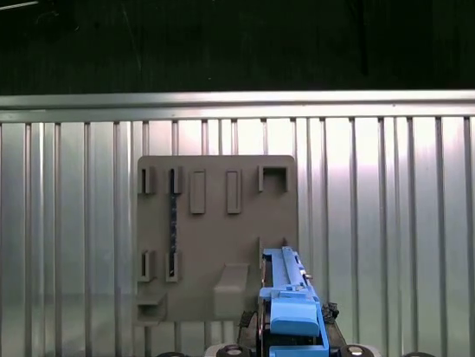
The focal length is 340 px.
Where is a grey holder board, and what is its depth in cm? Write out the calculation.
Position in the image: (233, 204)
Endpoints: (138, 240), (297, 240)
Apparent span = 297 - 138 = 159 px
True span ≈ 20.8 cm
Depth = focal length × true span / apparent span = 340 × 20.8 / 159 = 44.5 cm
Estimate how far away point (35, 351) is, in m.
0.447
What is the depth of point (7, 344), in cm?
44.7
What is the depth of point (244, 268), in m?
0.422
